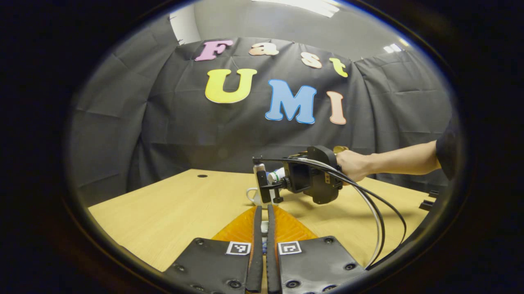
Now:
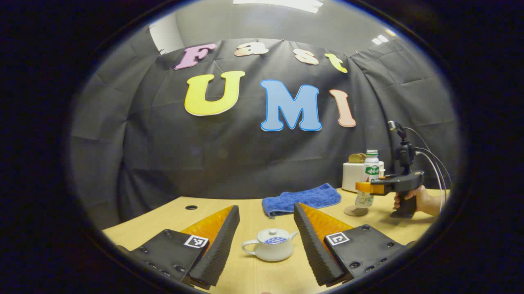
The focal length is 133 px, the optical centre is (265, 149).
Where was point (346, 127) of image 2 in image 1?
[336, 124]
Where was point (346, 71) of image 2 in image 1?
[347, 75]
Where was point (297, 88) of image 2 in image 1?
[298, 88]
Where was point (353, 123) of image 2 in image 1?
[343, 121]
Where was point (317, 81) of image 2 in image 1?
[316, 83]
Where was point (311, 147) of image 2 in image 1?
[304, 136]
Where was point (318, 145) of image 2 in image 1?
[310, 136]
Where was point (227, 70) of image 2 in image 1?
[242, 66]
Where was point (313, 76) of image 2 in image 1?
[314, 78]
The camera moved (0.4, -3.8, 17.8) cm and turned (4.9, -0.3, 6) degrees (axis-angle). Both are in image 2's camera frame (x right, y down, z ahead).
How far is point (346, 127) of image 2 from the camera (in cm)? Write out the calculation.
In image 1: (336, 124)
Lens distortion: too large to triangulate
Depth ≈ 71.9 cm
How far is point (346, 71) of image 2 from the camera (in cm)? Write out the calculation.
In image 1: (347, 75)
Lens distortion: too large to triangulate
Depth ≈ 75.8 cm
